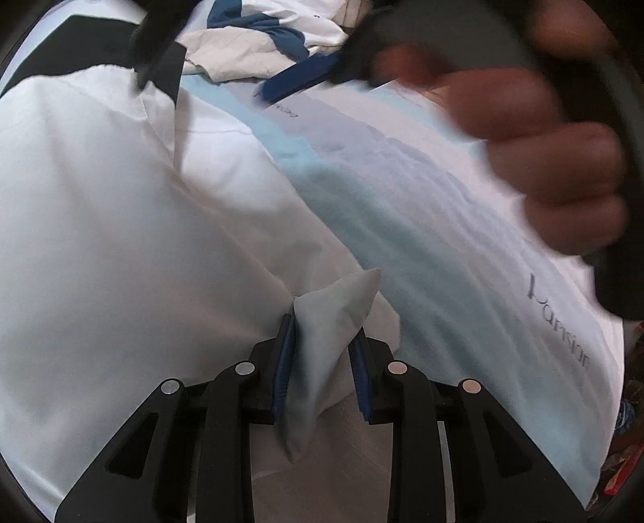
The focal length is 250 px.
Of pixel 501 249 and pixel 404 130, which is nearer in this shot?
pixel 501 249

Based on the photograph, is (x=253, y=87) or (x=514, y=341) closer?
(x=514, y=341)

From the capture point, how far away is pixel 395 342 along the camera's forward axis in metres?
0.135

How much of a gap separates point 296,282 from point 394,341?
0.220ft

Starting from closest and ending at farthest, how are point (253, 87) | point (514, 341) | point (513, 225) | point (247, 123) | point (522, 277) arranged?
point (514, 341) → point (522, 277) → point (513, 225) → point (247, 123) → point (253, 87)

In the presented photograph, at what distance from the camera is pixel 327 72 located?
0.114 metres

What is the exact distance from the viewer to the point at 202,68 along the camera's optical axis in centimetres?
37.7

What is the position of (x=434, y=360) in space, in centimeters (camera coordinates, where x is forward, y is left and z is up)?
(13.9, -7.3, -6.2)

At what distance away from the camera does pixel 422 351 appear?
14.1 centimetres

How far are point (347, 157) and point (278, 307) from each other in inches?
8.91

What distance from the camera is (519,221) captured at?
25.6cm

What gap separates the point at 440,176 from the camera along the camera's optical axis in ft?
0.919

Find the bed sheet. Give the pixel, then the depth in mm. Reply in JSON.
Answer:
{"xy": [403, 209], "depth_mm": 223}

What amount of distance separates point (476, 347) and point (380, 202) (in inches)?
6.06

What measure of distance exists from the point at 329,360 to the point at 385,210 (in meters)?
0.162

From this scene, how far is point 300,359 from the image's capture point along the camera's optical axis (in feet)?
0.327

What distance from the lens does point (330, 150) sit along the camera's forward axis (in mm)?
283

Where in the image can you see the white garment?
[121,225]

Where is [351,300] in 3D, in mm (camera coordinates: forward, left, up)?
(100, -12, -15)
